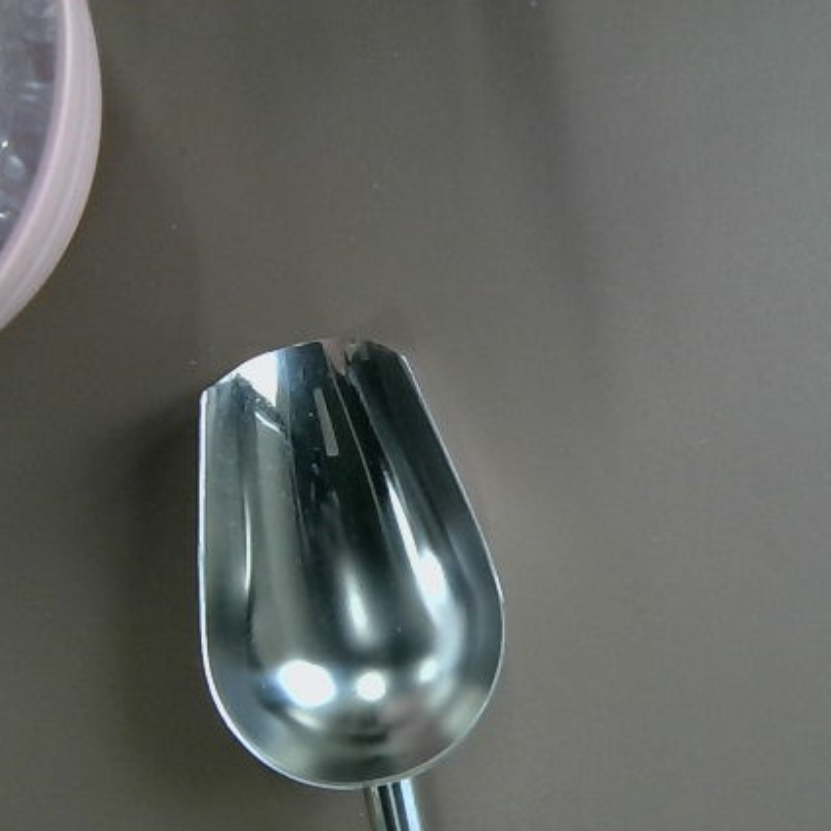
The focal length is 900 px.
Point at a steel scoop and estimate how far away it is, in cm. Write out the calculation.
Pixel: (349, 587)
Endpoints: (202, 640), (503, 640)
Size in pixels = 503 - 202 = 301 px
True size ≈ 9.9 cm
Depth = focal length · true size / size in pixels = 900 · 9.9 / 301 = 29.6 cm
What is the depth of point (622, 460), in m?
0.334
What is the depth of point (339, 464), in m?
0.310
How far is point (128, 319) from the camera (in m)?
0.321
